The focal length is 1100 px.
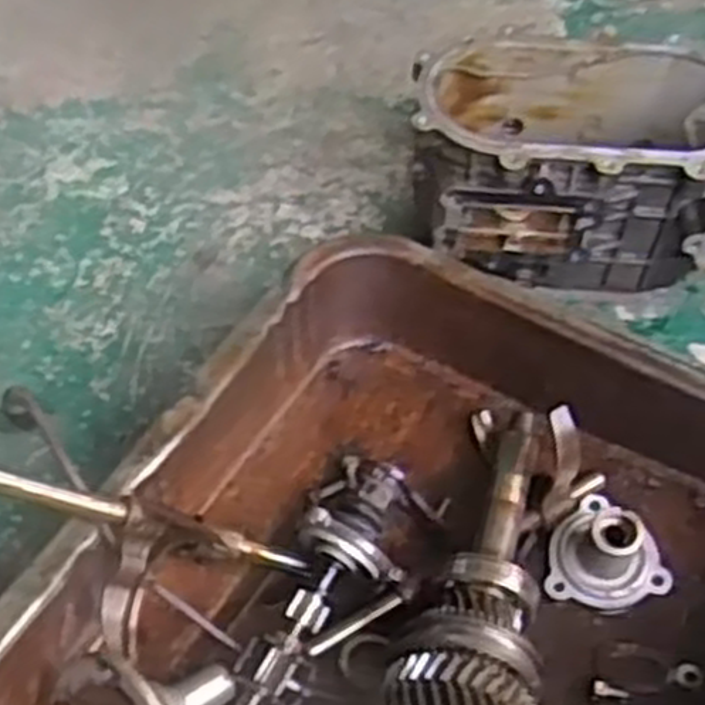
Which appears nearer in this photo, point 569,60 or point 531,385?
point 531,385

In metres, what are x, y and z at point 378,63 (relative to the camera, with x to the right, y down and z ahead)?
(0.024, -0.291, 1.146)

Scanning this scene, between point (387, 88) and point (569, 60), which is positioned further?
point (387, 88)

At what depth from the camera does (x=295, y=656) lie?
700mm

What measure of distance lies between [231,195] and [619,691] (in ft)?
1.810

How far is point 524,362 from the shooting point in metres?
0.822

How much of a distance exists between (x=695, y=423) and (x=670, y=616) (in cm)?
13.4

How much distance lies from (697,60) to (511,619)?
1.548 feet

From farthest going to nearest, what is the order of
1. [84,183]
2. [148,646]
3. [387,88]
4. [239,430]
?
1. [387,88]
2. [84,183]
3. [239,430]
4. [148,646]

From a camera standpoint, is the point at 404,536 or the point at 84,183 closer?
the point at 404,536

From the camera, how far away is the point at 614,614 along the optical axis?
78.1 cm

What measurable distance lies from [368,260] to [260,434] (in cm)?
15.4

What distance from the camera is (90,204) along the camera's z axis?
99.6cm

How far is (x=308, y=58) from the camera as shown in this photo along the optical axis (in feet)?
3.796

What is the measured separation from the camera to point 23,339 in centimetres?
90.4

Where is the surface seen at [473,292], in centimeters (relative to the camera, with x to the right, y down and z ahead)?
(8.8, -4.3, 82.5)

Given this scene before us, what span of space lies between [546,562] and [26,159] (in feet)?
1.984

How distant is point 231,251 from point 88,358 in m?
0.164

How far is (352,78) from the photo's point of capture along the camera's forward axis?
1.142 m

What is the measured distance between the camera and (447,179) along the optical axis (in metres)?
0.866

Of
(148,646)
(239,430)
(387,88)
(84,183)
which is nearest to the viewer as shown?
(148,646)

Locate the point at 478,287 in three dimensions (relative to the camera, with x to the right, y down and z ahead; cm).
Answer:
(9.2, -4.7, 82.7)

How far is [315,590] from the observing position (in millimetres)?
719
